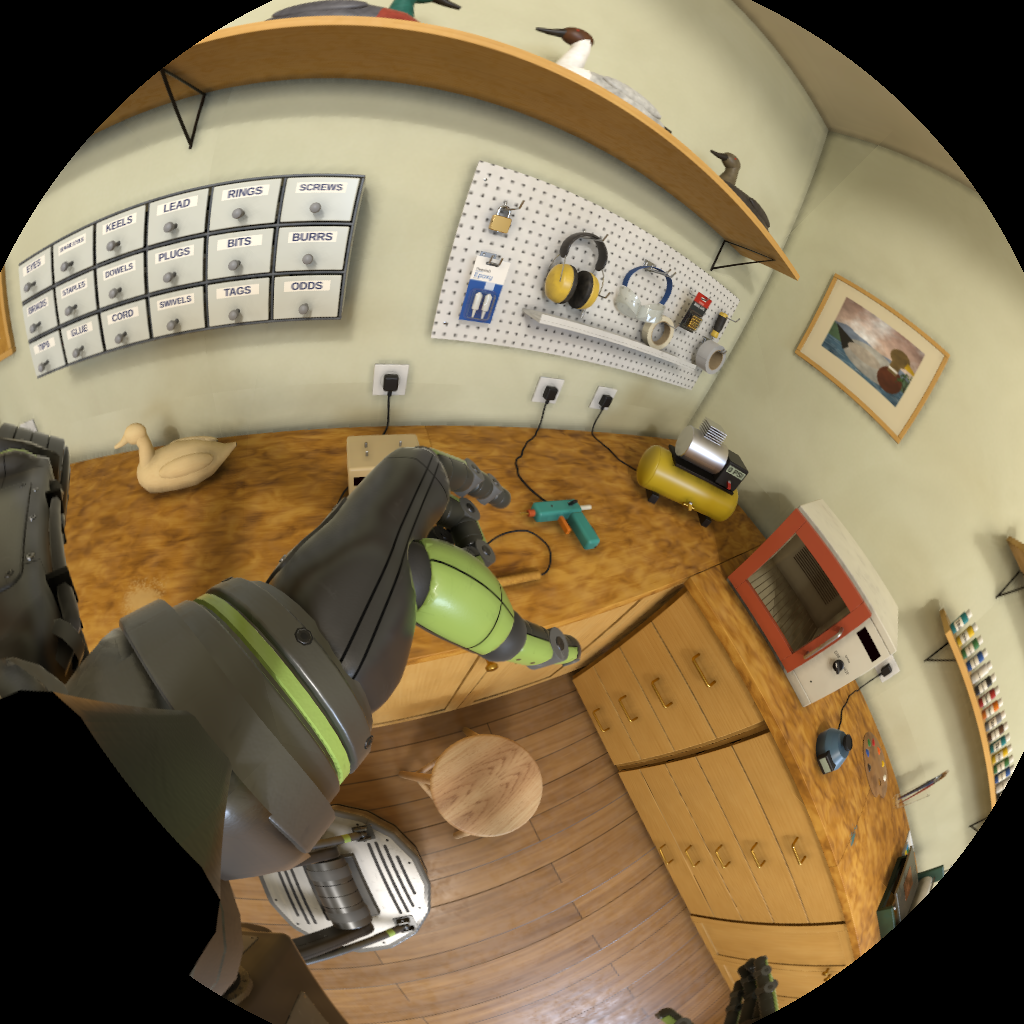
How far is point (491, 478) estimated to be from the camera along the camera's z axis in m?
0.205

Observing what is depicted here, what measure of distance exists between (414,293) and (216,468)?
567mm

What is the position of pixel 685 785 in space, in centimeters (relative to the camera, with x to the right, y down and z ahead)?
(55.1, 86.9, 73.5)

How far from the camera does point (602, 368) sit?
96.0 cm

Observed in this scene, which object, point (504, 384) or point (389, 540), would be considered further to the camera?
point (504, 384)

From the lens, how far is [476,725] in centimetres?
114.4

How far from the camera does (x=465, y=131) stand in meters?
0.354

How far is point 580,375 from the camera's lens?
954mm

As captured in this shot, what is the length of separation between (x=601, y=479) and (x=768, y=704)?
75.1 centimetres

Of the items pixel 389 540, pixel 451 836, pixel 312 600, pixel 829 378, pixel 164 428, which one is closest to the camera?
pixel 312 600

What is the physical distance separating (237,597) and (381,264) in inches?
29.07

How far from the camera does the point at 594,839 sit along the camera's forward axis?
2.868 feet

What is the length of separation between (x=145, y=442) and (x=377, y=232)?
636mm

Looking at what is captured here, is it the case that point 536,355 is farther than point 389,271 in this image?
Yes

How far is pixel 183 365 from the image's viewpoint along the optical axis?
455 mm

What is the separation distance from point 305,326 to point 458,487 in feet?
2.249

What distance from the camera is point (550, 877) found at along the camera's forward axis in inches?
28.82

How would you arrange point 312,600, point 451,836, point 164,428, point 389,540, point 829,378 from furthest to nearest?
point 451,836, point 829,378, point 164,428, point 389,540, point 312,600

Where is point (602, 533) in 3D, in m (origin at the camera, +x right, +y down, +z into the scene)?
(0.212, 0.050, 0.778)

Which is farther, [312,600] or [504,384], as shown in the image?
[504,384]

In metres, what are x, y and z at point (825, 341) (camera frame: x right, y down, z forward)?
(1.082, -0.588, 0.711)

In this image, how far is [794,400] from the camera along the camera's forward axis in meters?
0.888

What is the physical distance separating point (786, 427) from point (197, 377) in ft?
5.830
